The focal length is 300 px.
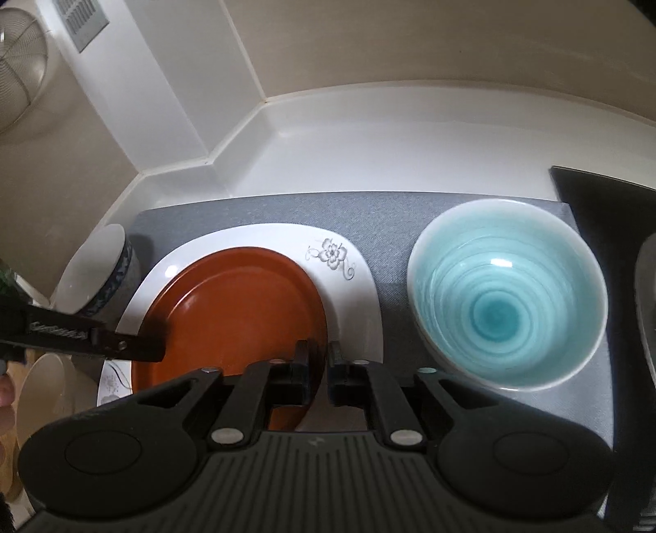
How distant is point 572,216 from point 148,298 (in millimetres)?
355

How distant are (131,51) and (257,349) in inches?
12.41

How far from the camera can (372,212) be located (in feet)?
0.81

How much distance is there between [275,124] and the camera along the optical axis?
393mm

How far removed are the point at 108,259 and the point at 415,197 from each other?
0.29m

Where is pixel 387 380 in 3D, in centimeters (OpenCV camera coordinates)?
(2.0, 3.1, 8.5)

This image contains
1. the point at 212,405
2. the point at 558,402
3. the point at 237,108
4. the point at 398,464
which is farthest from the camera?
the point at 237,108

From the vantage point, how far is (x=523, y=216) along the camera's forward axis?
15.8 centimetres

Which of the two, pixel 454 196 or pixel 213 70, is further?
pixel 213 70

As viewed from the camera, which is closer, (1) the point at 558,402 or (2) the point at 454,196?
(1) the point at 558,402

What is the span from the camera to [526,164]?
24.3 cm

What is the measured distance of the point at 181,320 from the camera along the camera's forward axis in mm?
205

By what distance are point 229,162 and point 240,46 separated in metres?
0.17

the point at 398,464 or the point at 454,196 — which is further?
the point at 454,196

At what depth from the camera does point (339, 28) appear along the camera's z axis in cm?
26.7

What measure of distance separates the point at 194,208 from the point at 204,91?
140 mm

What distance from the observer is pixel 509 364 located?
5.90 inches

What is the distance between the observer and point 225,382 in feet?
0.28

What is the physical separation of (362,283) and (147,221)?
30.8 centimetres

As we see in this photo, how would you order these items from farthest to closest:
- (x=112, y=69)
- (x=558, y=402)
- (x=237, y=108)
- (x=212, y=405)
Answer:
(x=237, y=108)
(x=112, y=69)
(x=558, y=402)
(x=212, y=405)

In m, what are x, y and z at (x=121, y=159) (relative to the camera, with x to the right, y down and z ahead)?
(-0.270, -0.158, 0.336)

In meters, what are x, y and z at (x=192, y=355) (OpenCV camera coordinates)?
(-0.084, 0.054, 0.189)

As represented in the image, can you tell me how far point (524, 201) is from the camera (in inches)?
8.22
